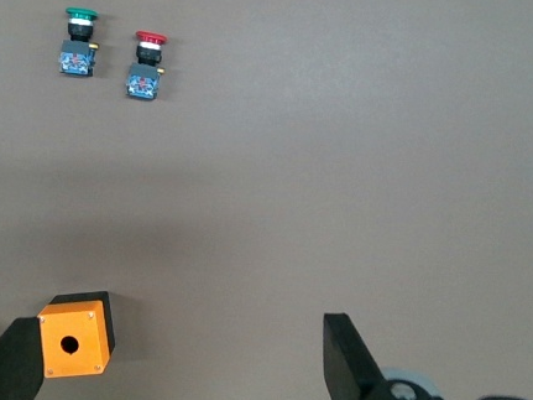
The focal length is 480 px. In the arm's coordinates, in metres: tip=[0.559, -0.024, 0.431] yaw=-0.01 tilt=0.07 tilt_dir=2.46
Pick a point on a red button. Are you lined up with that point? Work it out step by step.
Red button: at (146, 69)
Spot straight below the gripper: (223, 172)
Offset right in the picture ≈ -0.088 m
Offset up in the picture ≈ 0.126 m
Picture right, in the arm's axes = (cos(yaw), sin(yaw)) = (cos(-0.01), sin(-0.01)) = (1.000, -0.010)
Picture up, in the arm's axes = (-sin(yaw), cos(yaw)) = (0.010, 1.000)
Move = offset right * picture right + offset up * picture up = -0.088 * (1.000, -0.010) + 0.126 * (0.010, 1.000) = (-0.087, 0.127) m
Target = tip + move = (0.559, -0.024) + (-0.087, 0.127) = (0.472, 0.103) m
Length of the move = sqrt((-0.087)^2 + 0.127^2) = 0.154 m
Lined up (within 0.02 m)? 0.154 >= 0.02, so no
